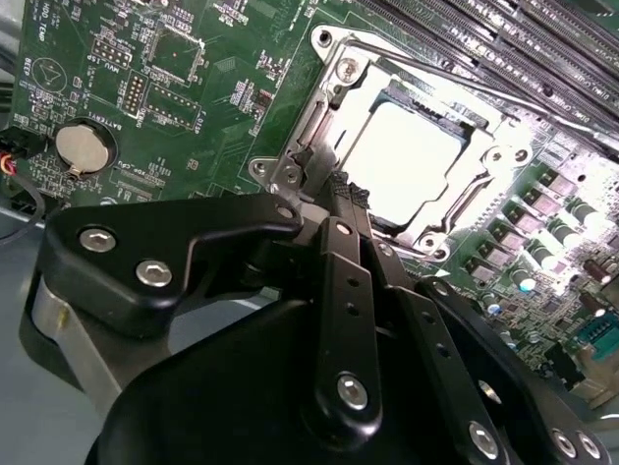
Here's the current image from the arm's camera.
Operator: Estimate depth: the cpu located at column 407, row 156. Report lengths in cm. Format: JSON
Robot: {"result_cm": 15.2}
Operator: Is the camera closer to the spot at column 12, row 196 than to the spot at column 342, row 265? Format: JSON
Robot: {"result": false}
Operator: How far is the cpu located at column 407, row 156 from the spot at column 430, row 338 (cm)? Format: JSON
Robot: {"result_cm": 8.7}
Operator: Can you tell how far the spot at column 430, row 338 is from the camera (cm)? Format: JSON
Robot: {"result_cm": 8.4}
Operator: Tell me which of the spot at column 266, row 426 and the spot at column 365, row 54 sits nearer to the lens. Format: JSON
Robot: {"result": "spot at column 266, row 426"}
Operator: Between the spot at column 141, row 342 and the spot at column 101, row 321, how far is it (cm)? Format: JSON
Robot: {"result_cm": 0.8}
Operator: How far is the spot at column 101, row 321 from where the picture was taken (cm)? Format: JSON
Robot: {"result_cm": 7.0}
